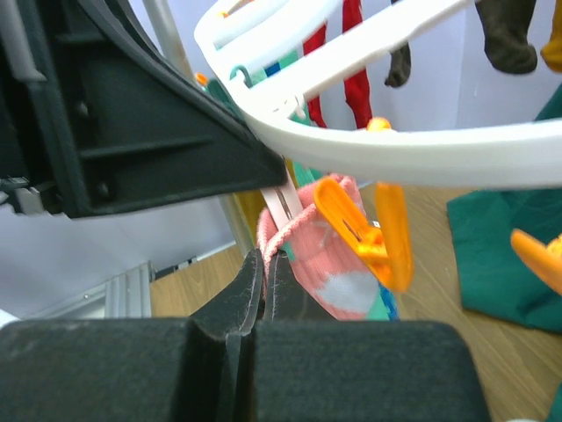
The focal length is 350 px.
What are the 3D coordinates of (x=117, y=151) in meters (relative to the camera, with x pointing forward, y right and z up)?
(0.127, -0.062, 0.023)

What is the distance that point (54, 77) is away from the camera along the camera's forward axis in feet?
0.361

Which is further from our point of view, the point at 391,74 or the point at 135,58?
the point at 391,74

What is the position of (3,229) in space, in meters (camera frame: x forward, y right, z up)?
(0.569, -0.469, -0.027)

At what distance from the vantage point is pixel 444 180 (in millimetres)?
84

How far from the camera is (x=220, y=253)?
682 millimetres

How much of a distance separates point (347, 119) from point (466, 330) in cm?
41.8

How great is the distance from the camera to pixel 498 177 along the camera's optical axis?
0.077m

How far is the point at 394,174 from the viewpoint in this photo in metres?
0.091

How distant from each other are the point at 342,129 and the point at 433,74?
221mm

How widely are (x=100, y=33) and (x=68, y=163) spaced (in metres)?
0.045

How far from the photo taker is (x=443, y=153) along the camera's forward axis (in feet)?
0.262

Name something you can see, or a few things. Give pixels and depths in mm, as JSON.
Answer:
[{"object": "pink sock", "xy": [338, 272], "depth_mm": 157}, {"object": "orange clip", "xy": [356, 233], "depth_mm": 128}]

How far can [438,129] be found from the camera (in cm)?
77.6

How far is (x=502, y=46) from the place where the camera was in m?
0.356

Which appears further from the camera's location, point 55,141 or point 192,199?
point 192,199

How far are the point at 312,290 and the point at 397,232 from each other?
5.4 cm

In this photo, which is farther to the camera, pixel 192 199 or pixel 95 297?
pixel 95 297
